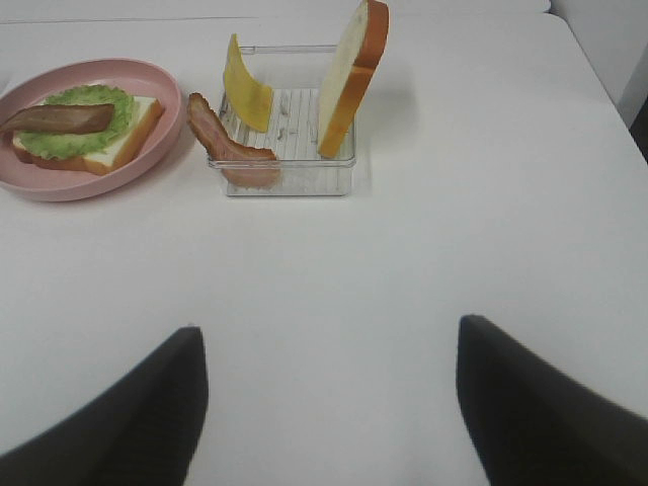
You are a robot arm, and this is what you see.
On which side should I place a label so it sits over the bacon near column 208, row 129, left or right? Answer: left
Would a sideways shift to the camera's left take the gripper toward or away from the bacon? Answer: toward
